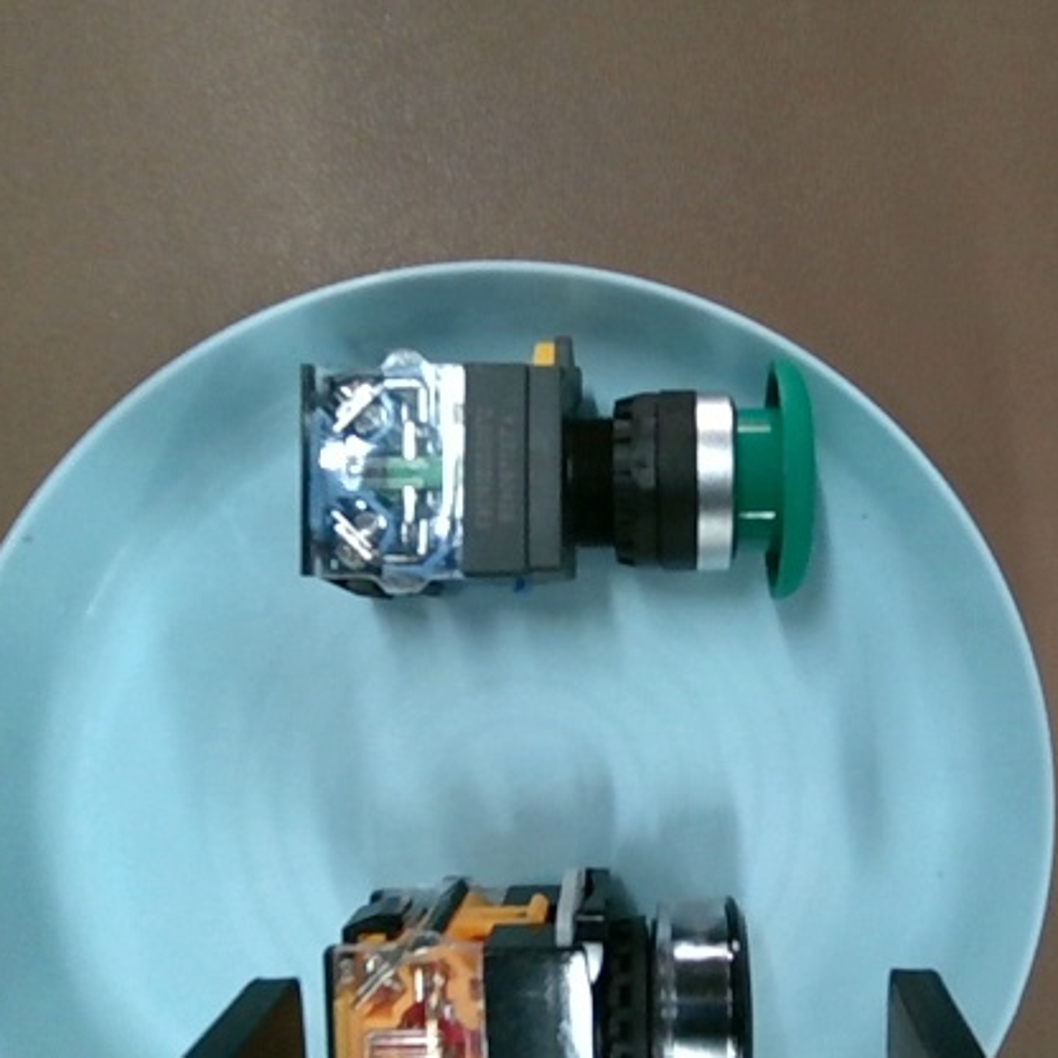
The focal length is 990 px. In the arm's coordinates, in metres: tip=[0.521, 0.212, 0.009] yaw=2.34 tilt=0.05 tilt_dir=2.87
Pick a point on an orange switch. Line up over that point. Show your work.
Orange switch: pixel (515, 1033)
Spot straight below the gripper: (602, 993)
Offset right in the picture: about -0.013 m
Offset up in the picture: about -0.001 m
Picture right, in the arm's axes = (cos(yaw), sin(yaw)) = (cos(2.34), sin(2.34)) = (-0.696, 0.718)
Picture up, in the arm's axes = (-sin(yaw), cos(yaw)) = (-0.718, -0.696)
Move = offset right * picture right + offset up * picture up = -0.013 * (-0.696, 0.718) + (-0.001) * (-0.718, -0.696) = (0.010, -0.009) m
New position = tip + move = (0.521, 0.212) + (0.010, -0.009) = (0.531, 0.203) m
Distance to move = sqrt(0.010^2 + (-0.009)^2) = 0.013 m
Lined up before the move (within 0.02 m)? 0.013 < 0.02, so yes
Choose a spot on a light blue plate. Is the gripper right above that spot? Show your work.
Light blue plate: pixel (151, 761)
Spot straight below the gripper: (602, 993)
Offset right in the picture: about -0.080 m
Offset up in the picture: about 0.038 m
Picture right, in the arm's axes = (cos(yaw), sin(yaw)) = (cos(2.34), sin(2.34)) = (-0.696, 0.718)
Picture up, in the arm's axes = (-sin(yaw), cos(yaw)) = (-0.718, -0.696)
Move = offset right * picture right + offset up * picture up = -0.080 * (-0.696, 0.718) + 0.038 * (-0.718, -0.696) = (0.028, -0.084) m
New position = tip + move = (0.521, 0.212) + (0.028, -0.084) = (0.549, 0.128) m
Distance to move = sqrt(0.028^2 + (-0.084)^2) = 0.089 m
Lined up (within 0.02 m)? 0.089 >= 0.02, so no
